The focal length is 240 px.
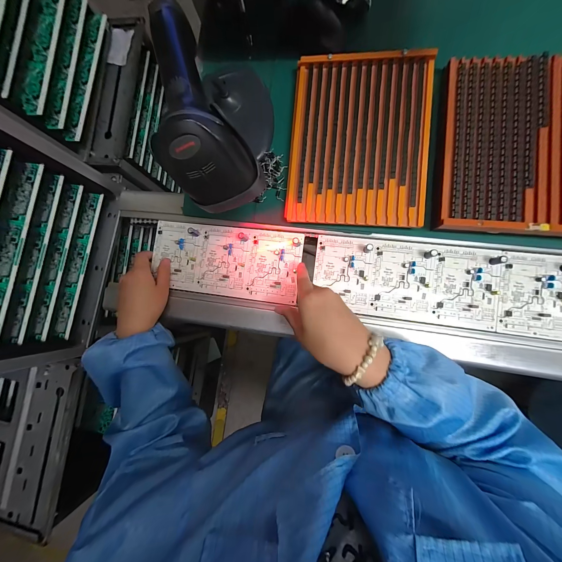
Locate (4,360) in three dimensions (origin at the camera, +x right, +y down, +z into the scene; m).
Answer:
(-0.363, 0.105, 0.312)

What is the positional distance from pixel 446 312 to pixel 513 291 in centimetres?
9.1

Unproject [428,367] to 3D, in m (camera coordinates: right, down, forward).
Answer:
(0.160, 0.094, 0.259)

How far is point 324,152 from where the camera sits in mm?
337

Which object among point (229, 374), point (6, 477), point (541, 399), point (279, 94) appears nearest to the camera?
point (279, 94)

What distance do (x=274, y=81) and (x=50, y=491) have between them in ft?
2.664

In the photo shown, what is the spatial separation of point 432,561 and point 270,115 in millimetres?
509

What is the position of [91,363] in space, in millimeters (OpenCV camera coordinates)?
(-253, 110, 318)

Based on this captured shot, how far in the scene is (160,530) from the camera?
0.677ft

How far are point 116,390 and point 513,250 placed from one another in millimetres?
588

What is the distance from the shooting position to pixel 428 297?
0.341 metres

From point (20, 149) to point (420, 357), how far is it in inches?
21.71

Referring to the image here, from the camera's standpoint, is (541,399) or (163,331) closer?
(163,331)

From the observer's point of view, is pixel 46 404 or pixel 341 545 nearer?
pixel 341 545

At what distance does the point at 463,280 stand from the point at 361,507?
302 millimetres

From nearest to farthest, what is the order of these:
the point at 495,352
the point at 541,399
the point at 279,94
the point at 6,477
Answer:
the point at 495,352 → the point at 279,94 → the point at 6,477 → the point at 541,399

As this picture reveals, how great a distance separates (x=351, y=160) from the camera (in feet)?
1.089

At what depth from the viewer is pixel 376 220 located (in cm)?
32.4

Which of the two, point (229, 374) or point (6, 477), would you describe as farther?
point (229, 374)

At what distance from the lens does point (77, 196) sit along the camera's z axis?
384 mm

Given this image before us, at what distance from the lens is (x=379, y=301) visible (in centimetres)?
35.1

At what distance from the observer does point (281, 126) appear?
0.378m

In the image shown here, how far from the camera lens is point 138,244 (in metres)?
0.564
